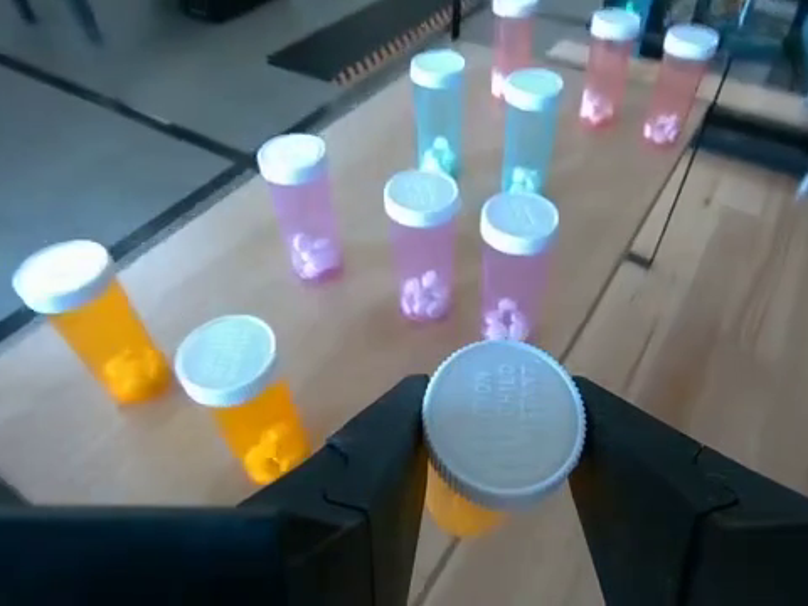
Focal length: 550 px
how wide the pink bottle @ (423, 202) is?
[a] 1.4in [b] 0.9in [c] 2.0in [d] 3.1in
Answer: b
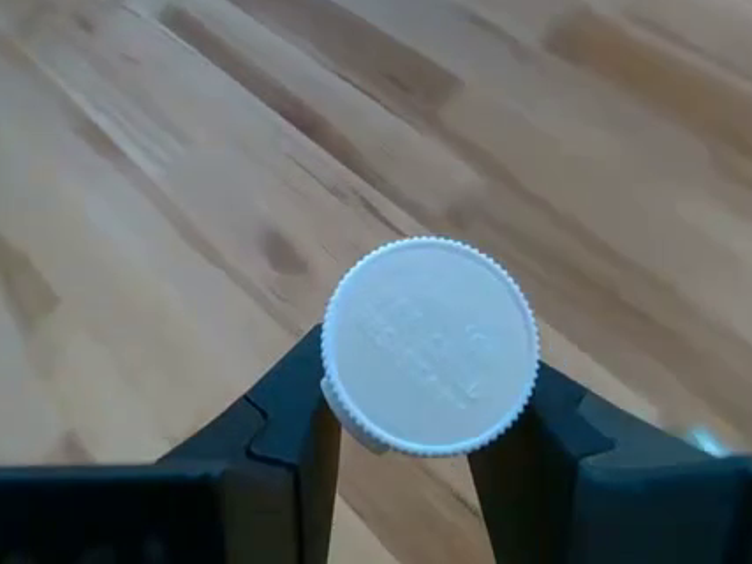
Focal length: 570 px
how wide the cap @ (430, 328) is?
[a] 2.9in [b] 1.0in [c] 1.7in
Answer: b
